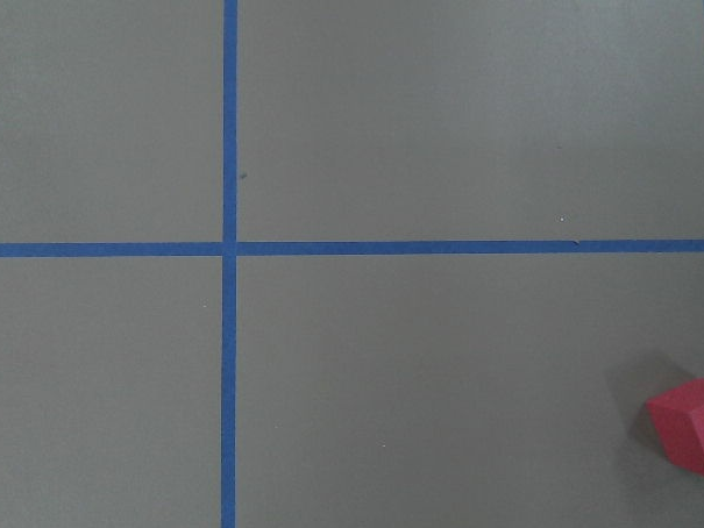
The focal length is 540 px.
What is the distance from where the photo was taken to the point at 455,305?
41.1 cm

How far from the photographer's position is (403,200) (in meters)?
0.415

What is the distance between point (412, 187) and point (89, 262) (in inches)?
9.63

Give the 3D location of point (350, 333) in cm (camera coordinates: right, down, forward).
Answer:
(-0.1, 5.2, 40.3)

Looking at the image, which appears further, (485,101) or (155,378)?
(485,101)

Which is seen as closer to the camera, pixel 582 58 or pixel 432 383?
pixel 432 383

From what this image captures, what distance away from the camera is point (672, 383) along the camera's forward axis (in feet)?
1.379

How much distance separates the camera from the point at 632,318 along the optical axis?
0.422 metres

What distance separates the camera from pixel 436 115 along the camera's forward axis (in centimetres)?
42.3

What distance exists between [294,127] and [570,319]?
0.260 meters

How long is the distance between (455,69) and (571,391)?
26.8 cm

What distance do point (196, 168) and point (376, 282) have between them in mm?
159

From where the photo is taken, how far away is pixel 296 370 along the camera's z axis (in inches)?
15.62

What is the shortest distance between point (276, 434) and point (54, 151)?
0.860 feet

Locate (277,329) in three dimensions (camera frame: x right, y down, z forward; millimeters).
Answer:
(-55, 48, 398)

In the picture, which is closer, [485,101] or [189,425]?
[189,425]

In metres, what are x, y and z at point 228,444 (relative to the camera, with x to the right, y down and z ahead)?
(-0.088, 0.130, 0.388)

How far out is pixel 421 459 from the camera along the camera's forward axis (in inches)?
15.69

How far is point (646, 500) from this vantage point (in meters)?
0.410

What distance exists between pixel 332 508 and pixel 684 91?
1.430ft

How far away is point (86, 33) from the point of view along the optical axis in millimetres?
406
